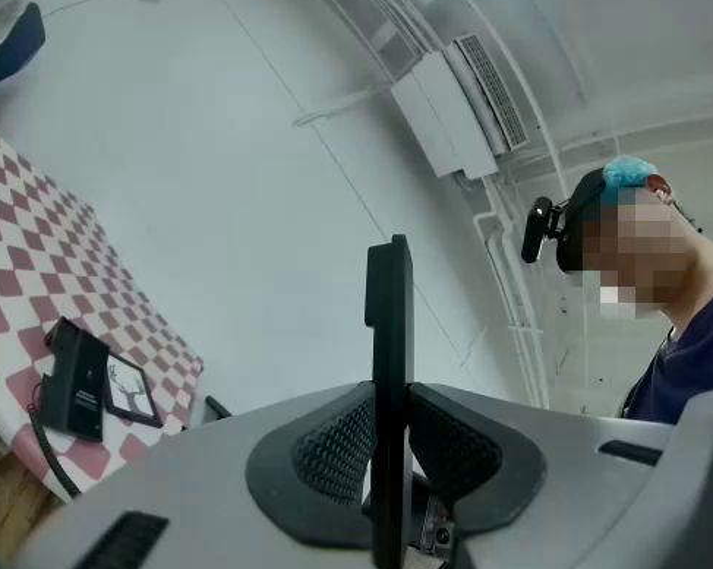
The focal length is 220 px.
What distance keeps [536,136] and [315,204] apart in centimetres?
181.5

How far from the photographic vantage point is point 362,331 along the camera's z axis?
1.476 metres

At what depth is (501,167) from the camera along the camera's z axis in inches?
54.53

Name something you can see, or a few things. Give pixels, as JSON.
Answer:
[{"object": "handset", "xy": [388, 378]}]

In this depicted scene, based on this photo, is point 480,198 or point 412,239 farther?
point 480,198

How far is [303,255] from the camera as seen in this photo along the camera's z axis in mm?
1300

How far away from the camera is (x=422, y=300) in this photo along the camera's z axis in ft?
5.740

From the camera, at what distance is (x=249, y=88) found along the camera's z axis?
108.8 cm

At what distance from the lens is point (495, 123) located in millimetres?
1094

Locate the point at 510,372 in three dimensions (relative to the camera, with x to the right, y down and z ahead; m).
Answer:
(2.130, 1.294, 2.579)

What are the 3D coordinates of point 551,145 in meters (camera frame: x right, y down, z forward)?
(1.243, -0.911, 0.945)

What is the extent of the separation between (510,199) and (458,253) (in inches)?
28.21

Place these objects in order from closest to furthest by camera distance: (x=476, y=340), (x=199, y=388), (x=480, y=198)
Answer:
(x=199, y=388), (x=480, y=198), (x=476, y=340)

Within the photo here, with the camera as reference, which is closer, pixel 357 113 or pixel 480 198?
pixel 357 113

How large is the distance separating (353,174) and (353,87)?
83.7cm

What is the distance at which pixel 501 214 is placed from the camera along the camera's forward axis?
4.731ft

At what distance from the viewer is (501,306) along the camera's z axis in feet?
7.942

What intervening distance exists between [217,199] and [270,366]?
948 mm
